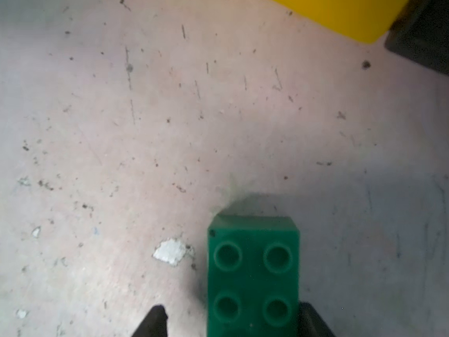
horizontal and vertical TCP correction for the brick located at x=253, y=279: Right by 0.010 meters, up by 0.016 meters
